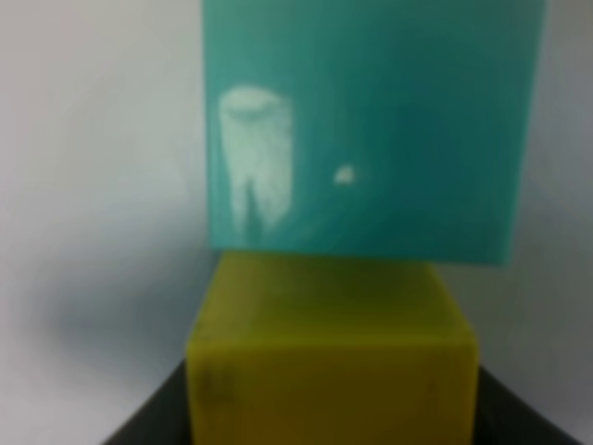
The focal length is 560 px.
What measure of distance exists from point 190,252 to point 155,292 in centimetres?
1.2

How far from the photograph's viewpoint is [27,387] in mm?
132

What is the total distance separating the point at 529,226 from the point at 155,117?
77mm

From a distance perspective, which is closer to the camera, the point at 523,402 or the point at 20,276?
the point at 523,402

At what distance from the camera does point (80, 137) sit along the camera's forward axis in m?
0.116

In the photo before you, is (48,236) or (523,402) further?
(48,236)

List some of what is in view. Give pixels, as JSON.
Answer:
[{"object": "teal block", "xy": [371, 120]}]

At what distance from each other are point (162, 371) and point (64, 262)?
0.032 meters

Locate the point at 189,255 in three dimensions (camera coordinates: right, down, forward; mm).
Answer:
(-23, 7, 120)

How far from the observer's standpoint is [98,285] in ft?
0.407

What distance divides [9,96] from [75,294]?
4.3 cm

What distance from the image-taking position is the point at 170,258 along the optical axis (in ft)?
0.396

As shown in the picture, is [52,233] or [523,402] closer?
[523,402]

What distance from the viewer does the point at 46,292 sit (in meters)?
0.126

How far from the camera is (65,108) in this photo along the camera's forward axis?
115 mm

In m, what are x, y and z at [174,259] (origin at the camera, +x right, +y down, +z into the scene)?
(-0.026, 0.008, 0.121)

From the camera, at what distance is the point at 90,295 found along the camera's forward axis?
0.410ft

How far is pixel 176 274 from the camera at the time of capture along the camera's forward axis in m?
0.122
